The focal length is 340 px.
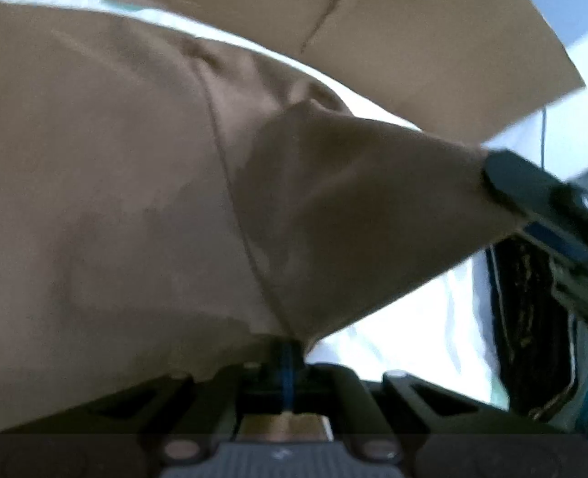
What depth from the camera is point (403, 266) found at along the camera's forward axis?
0.437 ft

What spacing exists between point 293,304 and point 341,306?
2.1 centimetres

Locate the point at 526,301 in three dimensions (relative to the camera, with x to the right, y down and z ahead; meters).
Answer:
(0.232, 0.056, 0.273)

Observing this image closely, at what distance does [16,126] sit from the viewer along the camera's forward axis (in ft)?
0.36

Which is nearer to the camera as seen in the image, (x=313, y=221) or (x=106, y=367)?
(x=106, y=367)

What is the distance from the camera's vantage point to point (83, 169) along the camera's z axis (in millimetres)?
122

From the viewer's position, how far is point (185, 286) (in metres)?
0.13

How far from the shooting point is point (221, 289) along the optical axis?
0.457 ft

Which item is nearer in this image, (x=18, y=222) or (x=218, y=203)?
(x=18, y=222)

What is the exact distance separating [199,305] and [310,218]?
0.06 m

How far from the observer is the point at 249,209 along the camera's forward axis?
159 millimetres

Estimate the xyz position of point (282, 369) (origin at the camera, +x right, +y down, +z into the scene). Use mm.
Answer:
(-3, 39, 96)

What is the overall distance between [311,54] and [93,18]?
0.21 meters

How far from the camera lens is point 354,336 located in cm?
16.4

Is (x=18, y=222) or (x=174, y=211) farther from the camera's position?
(x=174, y=211)

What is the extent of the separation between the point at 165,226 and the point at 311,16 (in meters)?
0.25

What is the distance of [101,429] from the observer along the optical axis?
57mm

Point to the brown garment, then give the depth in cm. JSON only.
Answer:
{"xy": [102, 204], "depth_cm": 12.1}
